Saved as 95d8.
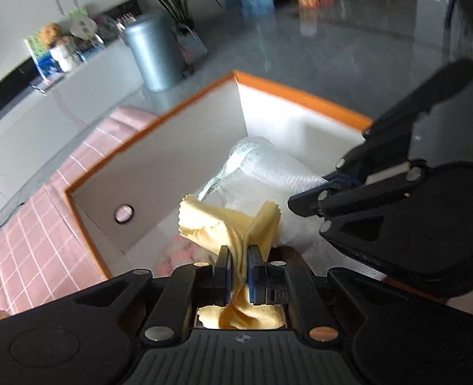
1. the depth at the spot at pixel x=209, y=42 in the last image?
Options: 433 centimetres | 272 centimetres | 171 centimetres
171 centimetres
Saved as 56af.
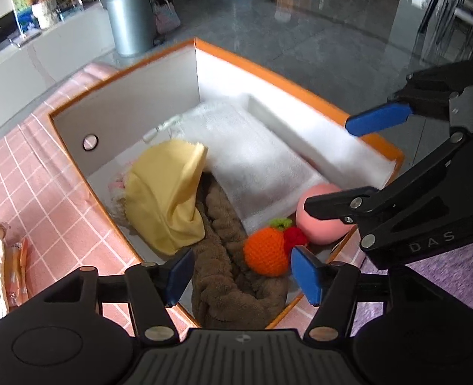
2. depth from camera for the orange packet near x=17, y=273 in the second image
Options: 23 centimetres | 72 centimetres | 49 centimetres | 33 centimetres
23 centimetres
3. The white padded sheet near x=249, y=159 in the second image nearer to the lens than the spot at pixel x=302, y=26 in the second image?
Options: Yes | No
Yes
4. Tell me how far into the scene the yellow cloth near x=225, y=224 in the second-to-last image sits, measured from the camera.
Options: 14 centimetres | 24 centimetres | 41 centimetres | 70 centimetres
14 centimetres
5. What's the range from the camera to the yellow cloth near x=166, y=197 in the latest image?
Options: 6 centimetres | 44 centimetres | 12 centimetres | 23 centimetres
23 centimetres
